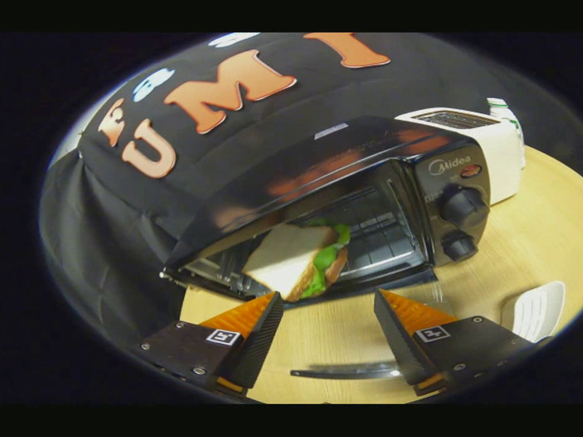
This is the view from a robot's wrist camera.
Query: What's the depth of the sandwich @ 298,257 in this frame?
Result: 25.0 centimetres.
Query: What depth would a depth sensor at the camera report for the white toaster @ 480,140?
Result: 12.5 centimetres.
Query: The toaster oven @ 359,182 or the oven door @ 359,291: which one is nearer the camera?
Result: The toaster oven.
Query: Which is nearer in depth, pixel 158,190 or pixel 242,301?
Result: Pixel 242,301.
